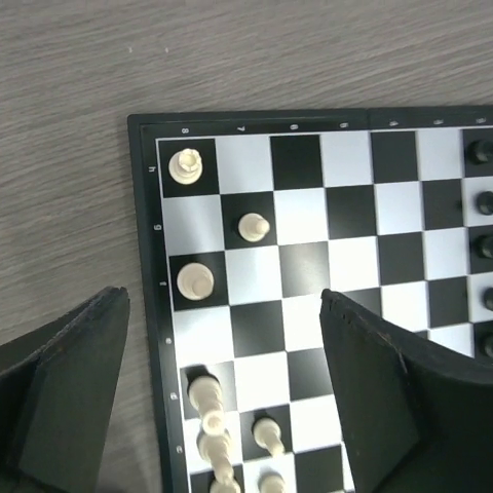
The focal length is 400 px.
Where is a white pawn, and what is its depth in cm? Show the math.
Location: (267, 433)
Endpoints: (255, 440), (280, 435)
Size in the image = sqrt((280 - 255)^2 + (440 - 435)^2) = 25 px
Real size ≈ 1.5 cm
Depth = focal length * real size / size in the image = 400 * 1.5 / 25 = 24.0 cm
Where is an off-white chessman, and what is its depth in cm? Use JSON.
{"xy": [205, 392], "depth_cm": 21.9}
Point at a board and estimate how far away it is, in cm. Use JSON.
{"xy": [366, 192], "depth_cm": 24.4}
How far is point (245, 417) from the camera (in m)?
0.23
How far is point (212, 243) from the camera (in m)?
0.23
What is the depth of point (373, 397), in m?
0.10
